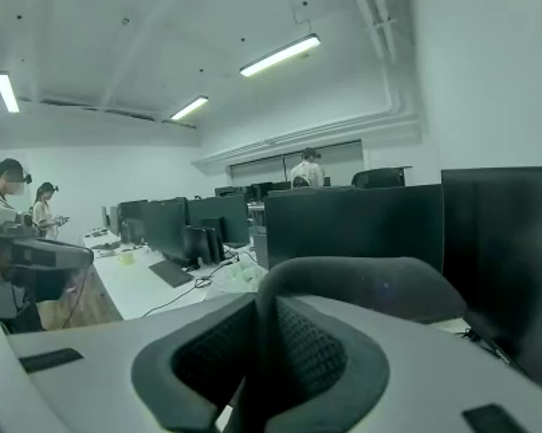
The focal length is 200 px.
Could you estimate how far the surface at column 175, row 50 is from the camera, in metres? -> 2.304 m
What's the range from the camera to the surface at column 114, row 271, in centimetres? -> 125.7 cm
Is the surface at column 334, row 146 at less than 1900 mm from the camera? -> no
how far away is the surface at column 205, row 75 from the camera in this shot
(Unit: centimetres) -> 314.2 cm
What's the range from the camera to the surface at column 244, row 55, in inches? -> 106.5 in
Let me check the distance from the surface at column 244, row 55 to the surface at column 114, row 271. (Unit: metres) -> 3.463 m
